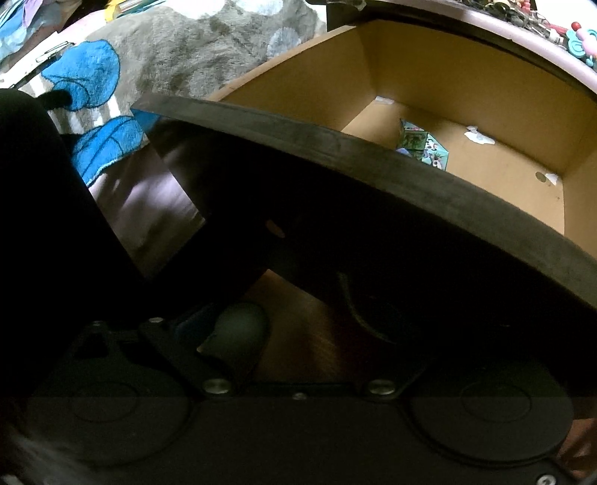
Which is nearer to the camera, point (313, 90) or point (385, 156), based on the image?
point (385, 156)

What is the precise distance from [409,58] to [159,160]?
0.355 m

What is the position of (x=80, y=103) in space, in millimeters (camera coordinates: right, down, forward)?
(-218, -137, 187)

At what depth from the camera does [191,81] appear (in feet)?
0.845

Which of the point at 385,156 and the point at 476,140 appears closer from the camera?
the point at 385,156

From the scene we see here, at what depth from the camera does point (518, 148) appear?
305mm

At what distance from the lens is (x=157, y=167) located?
276 mm

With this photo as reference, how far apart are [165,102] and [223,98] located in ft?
0.205

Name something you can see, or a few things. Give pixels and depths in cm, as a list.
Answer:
- open drawer [466,160]: 30.9 cm

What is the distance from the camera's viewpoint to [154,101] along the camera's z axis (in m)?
0.150

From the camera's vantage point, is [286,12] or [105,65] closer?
[105,65]

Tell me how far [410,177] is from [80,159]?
29.4 centimetres

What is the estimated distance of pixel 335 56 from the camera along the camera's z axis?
0.895ft

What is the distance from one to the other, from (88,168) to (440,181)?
0.976 ft

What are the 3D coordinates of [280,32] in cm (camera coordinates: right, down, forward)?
(-2.7, -29.8, 31.5)

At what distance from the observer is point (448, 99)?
1.077 feet

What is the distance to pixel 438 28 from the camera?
0.785 feet

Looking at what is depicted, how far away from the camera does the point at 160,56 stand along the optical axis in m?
0.222
